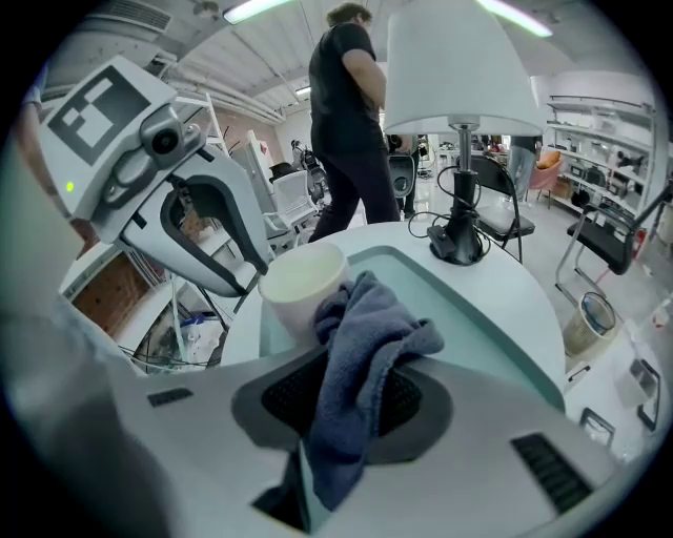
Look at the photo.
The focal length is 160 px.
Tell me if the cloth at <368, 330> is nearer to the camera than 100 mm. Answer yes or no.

Yes.

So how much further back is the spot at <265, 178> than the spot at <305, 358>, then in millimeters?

It's 1789 mm farther away.

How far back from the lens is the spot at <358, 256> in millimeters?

279 mm from the camera.

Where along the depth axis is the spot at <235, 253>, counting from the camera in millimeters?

I'd say 1875 mm.

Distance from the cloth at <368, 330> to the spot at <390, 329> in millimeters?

I get 12 mm.

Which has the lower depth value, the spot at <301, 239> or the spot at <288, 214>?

The spot at <288, 214> is closer.

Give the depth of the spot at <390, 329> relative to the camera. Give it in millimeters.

80 mm.

